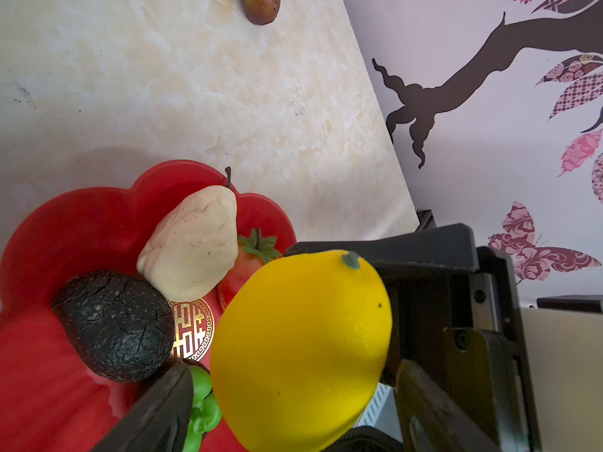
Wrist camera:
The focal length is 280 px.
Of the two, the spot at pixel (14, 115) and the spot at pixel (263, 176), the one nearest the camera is the spot at pixel (14, 115).
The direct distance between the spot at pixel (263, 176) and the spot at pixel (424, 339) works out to two hundred forty-eight millimetres.
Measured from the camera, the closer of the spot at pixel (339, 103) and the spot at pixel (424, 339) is the spot at pixel (424, 339).
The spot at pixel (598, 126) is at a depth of four hundred sixty-three millimetres.
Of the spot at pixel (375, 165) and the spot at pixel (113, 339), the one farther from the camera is the spot at pixel (375, 165).
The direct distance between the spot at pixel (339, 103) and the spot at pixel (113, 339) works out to four hundred fifty-one millimetres.
